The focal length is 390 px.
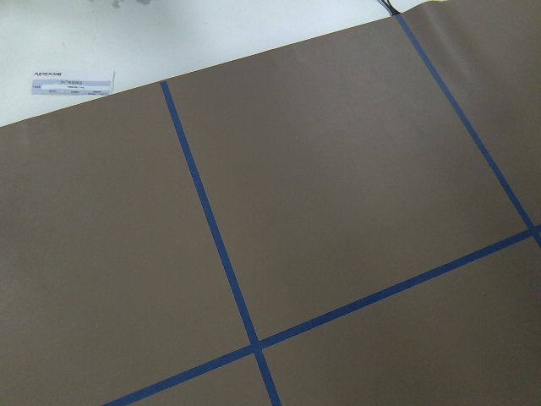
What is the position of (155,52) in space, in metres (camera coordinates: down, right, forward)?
(-0.283, -0.214, 0.726)

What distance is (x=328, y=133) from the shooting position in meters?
0.57

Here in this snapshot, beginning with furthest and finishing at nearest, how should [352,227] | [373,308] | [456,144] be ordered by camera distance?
1. [456,144]
2. [352,227]
3. [373,308]

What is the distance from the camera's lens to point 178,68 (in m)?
0.72

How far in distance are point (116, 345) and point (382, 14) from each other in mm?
757

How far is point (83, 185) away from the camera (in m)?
0.53

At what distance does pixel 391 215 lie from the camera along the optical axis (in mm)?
531

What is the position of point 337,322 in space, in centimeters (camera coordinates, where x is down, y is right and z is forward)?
(14.5, 8.2, 48.1)

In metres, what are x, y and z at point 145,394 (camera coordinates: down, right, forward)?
(0.216, -0.142, 0.445)

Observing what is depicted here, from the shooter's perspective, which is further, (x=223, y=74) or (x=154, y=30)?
(x=154, y=30)

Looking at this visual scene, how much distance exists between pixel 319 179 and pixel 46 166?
1.228ft

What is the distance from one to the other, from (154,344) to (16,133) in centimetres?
35.6

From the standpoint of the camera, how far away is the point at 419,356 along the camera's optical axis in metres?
0.47

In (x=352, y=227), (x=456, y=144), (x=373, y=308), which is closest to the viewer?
(x=373, y=308)

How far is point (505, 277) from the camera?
1.667ft

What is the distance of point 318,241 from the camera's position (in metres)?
0.51

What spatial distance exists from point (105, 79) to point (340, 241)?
1.663 feet

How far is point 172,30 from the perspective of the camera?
74.6 cm

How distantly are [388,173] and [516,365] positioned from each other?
284mm

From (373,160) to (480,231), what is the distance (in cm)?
17.2

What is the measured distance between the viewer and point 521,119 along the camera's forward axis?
1.941 feet

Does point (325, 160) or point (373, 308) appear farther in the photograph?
point (325, 160)

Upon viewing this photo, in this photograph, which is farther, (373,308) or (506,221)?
(506,221)
